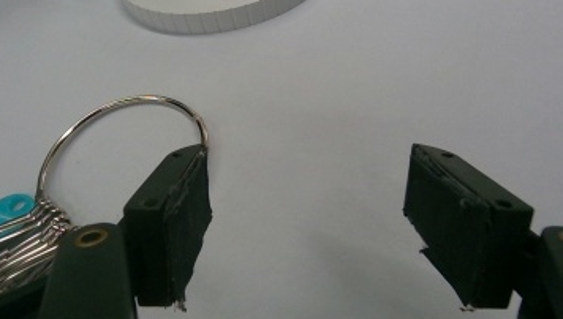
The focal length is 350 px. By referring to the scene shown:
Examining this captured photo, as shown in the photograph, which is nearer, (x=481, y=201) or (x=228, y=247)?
(x=481, y=201)

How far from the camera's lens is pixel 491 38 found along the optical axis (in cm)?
19.8

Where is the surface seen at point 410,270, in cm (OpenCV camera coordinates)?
(5.0, 4.3, 13.5)

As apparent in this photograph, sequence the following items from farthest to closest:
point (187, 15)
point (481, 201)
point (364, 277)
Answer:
point (187, 15), point (364, 277), point (481, 201)

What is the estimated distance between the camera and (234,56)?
0.214 metres

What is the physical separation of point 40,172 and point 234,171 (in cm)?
10.3

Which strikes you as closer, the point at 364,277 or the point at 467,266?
the point at 467,266

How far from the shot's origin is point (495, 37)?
0.651 feet

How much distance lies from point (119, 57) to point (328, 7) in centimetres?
14.5

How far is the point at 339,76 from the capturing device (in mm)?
194

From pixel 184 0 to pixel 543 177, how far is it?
0.230m

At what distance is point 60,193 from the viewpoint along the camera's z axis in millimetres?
171

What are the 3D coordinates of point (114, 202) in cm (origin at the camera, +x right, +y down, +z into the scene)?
(-8.0, 2.1, 16.5)

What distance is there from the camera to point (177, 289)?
0.073 metres

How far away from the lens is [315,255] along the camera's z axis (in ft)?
0.466

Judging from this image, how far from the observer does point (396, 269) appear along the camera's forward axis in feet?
0.445

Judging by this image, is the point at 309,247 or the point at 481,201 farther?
the point at 309,247

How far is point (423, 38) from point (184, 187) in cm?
18.2

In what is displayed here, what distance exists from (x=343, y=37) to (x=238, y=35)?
6.9 centimetres

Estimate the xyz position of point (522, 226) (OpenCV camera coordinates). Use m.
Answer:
(0.047, 0.013, 0.067)

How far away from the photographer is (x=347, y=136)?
0.172 m

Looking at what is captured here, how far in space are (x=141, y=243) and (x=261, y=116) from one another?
12.4 cm

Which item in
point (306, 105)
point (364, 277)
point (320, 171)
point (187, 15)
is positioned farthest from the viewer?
point (187, 15)
